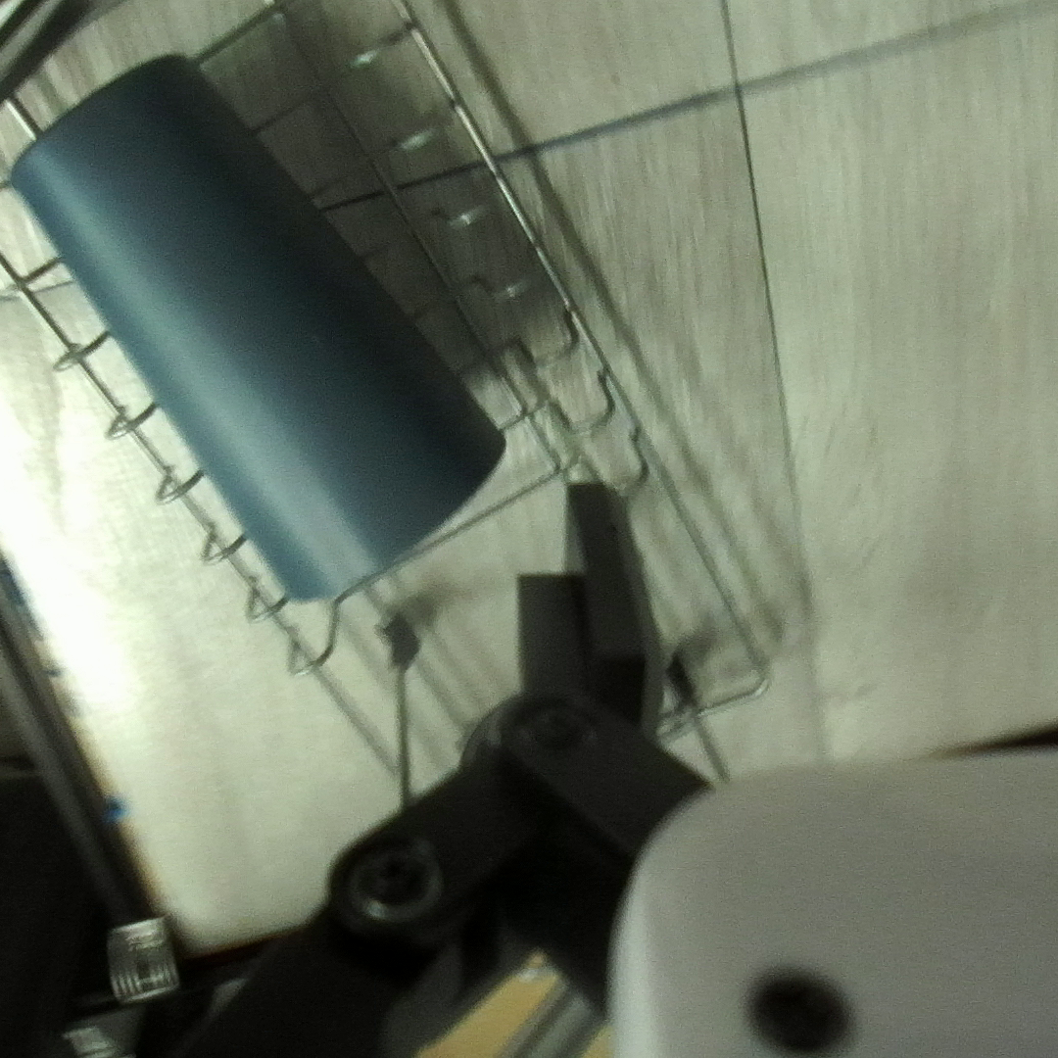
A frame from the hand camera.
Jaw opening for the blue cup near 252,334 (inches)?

I'd put it at 2.9 in.

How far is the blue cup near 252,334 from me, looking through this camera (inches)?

That's 11.7 in.

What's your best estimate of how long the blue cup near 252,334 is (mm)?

It comes to about 150 mm.

